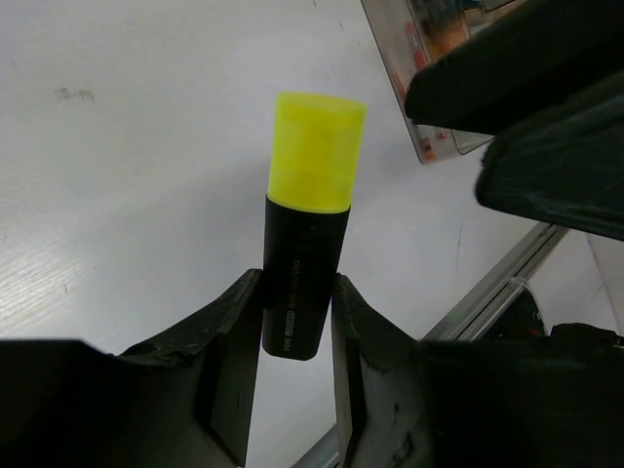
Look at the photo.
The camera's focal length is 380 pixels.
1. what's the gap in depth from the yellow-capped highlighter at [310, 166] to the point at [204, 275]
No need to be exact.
23 cm
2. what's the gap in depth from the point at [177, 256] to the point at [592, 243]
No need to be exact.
33 cm
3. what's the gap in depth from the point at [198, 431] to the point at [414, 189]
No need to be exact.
41 cm
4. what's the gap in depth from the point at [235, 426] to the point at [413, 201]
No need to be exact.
38 cm
